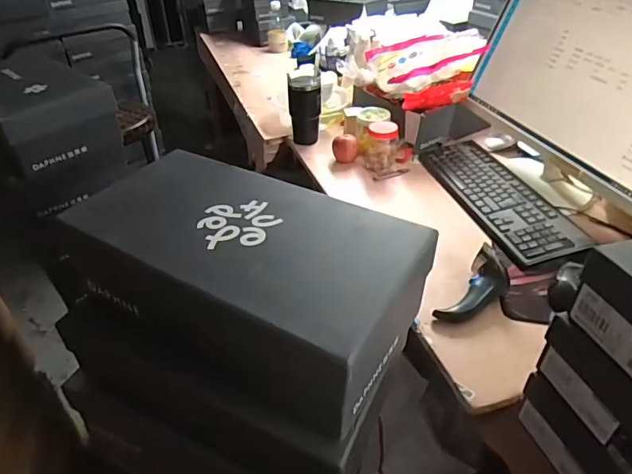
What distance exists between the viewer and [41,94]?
68.4cm

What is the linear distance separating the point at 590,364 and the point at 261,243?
37.0 centimetres

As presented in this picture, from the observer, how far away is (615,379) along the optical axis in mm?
458

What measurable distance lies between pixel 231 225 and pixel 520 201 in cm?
75.8

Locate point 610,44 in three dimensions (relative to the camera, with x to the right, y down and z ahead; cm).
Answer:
(53.1, -34.9, 85.0)

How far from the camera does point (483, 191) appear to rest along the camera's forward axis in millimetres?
1001

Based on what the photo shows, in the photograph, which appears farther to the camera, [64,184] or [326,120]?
[326,120]

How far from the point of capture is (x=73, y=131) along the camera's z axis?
667 mm

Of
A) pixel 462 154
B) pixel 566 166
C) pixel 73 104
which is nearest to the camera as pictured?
pixel 73 104

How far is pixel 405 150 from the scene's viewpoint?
118.3 cm

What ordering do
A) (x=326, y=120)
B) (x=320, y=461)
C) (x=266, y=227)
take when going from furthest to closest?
(x=326, y=120) > (x=266, y=227) > (x=320, y=461)

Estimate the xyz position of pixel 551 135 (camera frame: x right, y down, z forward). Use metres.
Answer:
(0.473, -0.205, 0.937)

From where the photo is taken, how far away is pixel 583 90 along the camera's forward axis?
88.8 centimetres

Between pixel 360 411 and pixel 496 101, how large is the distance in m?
0.92

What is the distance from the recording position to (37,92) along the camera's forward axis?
68.2 centimetres

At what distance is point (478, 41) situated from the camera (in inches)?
47.05

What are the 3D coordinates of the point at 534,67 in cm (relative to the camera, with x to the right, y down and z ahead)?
(45.7, -35.7, 97.8)

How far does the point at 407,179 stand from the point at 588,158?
0.37m

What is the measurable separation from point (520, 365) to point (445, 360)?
107 mm

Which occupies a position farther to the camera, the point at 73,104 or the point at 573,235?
the point at 573,235

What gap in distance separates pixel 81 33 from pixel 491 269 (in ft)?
6.20

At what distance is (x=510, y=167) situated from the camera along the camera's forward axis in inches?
43.20

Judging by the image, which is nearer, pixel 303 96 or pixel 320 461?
pixel 320 461
